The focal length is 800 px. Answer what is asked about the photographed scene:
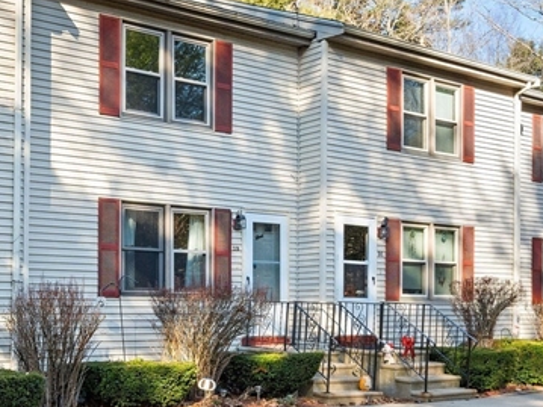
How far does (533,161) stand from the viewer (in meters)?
17.4

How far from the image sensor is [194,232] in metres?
11.9

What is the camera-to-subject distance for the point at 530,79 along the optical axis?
16649mm

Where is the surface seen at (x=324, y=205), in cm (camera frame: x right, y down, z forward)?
(80, 4, 1299)

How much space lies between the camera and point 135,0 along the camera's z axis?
1125 centimetres

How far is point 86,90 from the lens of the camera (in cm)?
1082

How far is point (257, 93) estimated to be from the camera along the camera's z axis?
42.6ft

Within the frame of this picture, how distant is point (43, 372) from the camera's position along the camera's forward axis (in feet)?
28.9

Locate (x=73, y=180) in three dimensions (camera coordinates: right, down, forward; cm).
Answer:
(-268, -30, 1051)

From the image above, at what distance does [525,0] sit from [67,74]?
2728 cm

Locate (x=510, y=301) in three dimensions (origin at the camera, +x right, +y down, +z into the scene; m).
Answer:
(4.03, 1.72, 14.27)

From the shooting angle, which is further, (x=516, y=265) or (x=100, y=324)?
(x=516, y=265)

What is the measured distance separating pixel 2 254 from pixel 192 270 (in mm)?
3177

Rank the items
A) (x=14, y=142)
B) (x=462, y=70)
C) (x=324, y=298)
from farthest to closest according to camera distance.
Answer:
(x=462, y=70)
(x=324, y=298)
(x=14, y=142)

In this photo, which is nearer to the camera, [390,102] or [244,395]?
[244,395]

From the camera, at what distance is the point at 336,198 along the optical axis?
13173mm

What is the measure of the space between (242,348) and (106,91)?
4.17 m

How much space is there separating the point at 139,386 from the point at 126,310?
1792 mm

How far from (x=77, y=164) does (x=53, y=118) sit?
68cm

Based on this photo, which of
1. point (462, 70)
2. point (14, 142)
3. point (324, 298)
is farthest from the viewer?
point (462, 70)

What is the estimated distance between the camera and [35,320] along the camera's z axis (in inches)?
351

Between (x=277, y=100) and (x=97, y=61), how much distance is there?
11.1ft

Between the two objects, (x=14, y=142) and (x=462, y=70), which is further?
(x=462, y=70)
